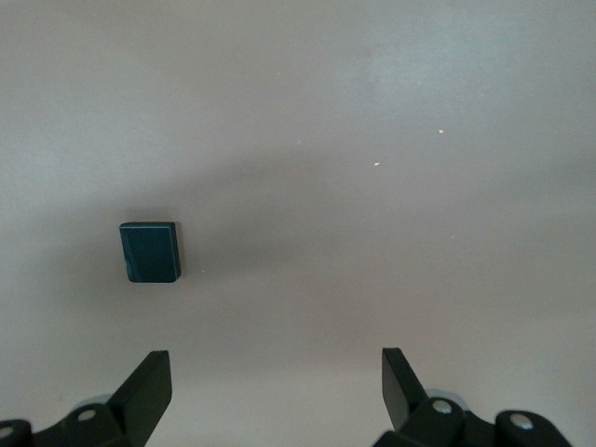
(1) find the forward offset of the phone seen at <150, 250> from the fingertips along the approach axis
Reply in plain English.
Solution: To be level with the phone seen at <150, 250>, the gripper must still advance 32.2 centimeters.
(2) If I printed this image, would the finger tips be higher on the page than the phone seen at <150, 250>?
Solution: No.
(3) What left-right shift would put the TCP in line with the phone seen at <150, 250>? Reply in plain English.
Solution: With respect to the gripper tips, the lateral displacement of the phone seen at <150, 250> is 18.8 centimeters left.
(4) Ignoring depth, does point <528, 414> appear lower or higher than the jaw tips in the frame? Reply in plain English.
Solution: In the frame, point <528, 414> appears lower than the jaw tips.
